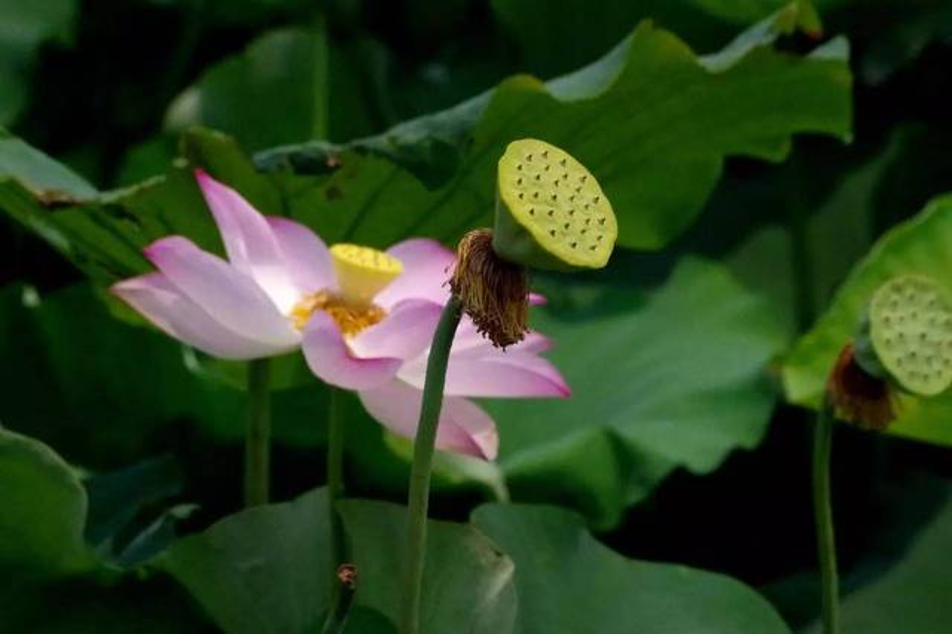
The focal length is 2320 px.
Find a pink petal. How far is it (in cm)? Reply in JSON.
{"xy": [186, 319], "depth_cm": 118.9}
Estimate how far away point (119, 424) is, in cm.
166.1
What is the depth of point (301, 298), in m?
1.31
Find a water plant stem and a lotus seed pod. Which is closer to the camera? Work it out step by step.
Water plant stem: at (335, 478), depth ≈ 118.6 cm
Lotus seed pod: at (551, 210), depth ≈ 98.4 cm
Comparison: 98.4 < 118.6
Closer: lotus seed pod
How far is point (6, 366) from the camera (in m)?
1.64
